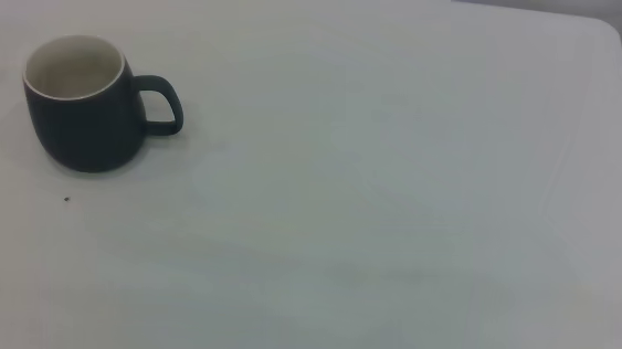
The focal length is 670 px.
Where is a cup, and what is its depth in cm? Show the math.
Pixel: (90, 104)
Edge pixels: (68, 37), (129, 160)
Size in pixels = sqrt((129 - 68)^2 + (160 - 37)^2) = 137 px
Actual size: about 11.2 cm
Distance = focal length * actual size / size in pixels = 670 * 11.2 / 137 = 54.8 cm
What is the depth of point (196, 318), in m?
0.535
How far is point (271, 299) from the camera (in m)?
0.545
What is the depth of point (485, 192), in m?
0.610
